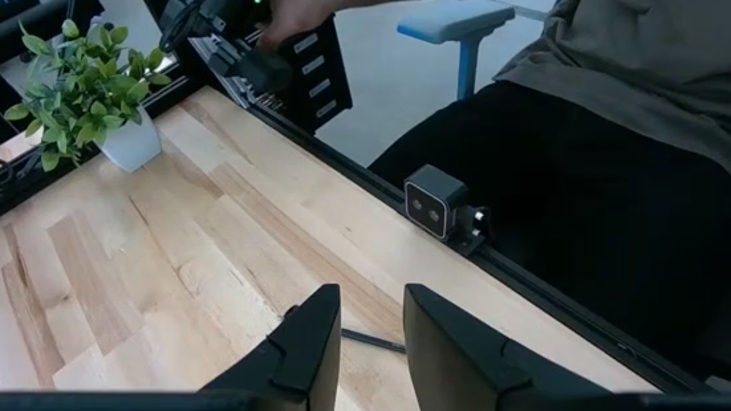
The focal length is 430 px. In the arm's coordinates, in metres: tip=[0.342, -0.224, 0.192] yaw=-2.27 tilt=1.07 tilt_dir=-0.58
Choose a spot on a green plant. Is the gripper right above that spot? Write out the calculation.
Green plant: at (81, 108)
Where the gripper would land: below the picture
Offset right in the picture ≈ -0.298 m
Offset up in the picture ≈ 0.318 m
Picture right, in the arm's axes = (cos(yaw), sin(yaw)) = (cos(-2.27), sin(-2.27)) = (-0.644, -0.765)
Picture up, in the arm's axes = (-sin(yaw), cos(yaw)) = (0.765, -0.644)
Move = offset right × picture right + offset up × picture up = -0.298 × (-0.644, -0.765) + 0.318 × (0.765, -0.644) = (0.435, 0.023) m
Goal = tip + move = (0.342, -0.224) + (0.435, 0.023) = (0.777, -0.201) m
Length of the move = √(0.435² + 0.023²) = 0.436 m
Lined up (within 0.02 m)? 0.436 ≥ 0.02, so no
